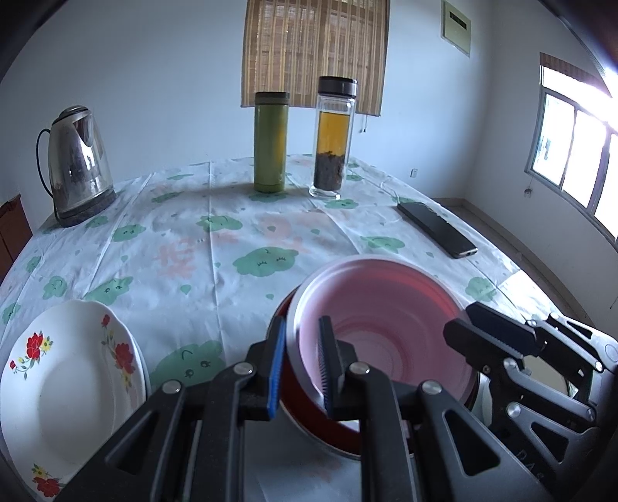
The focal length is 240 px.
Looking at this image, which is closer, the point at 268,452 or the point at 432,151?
the point at 268,452

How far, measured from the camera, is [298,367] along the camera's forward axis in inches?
4.00

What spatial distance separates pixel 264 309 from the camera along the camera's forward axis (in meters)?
0.205

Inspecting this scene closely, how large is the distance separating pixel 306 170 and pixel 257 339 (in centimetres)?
46.1

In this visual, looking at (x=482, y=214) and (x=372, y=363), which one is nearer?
(x=372, y=363)

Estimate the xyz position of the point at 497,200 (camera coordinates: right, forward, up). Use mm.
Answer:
(2551, 2216, 829)

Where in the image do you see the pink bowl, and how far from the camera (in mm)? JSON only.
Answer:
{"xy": [380, 320], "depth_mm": 164}

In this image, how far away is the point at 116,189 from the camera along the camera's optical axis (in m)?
0.439

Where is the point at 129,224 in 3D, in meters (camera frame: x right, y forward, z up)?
(-0.278, 0.305, 0.063)

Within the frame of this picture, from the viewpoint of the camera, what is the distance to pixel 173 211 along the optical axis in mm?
340

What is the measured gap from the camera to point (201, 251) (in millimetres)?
264

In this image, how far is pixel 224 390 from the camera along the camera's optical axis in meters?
0.066

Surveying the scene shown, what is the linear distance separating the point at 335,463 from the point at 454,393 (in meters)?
0.084

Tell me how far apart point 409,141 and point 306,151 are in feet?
3.588

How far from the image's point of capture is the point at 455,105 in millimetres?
1770

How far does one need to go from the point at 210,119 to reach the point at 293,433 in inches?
68.17

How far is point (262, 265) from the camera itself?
9.94 inches

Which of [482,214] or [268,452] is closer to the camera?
[268,452]
